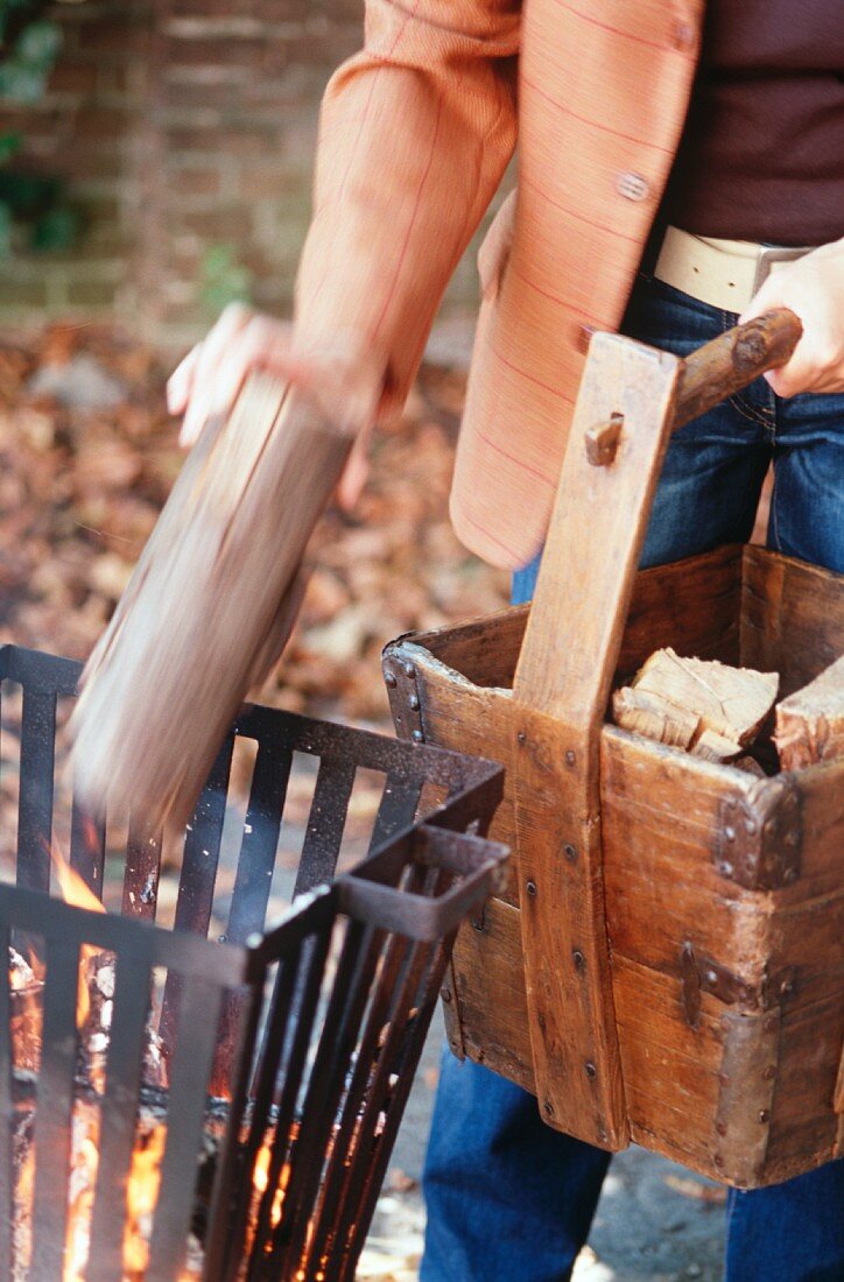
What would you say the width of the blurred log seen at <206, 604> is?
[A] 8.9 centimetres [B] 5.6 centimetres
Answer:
A
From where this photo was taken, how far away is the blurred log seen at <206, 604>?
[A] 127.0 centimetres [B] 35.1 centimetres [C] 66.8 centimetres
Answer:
A
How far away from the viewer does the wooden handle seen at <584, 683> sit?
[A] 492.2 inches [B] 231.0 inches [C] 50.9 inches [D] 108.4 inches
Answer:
C
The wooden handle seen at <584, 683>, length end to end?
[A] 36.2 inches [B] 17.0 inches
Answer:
B
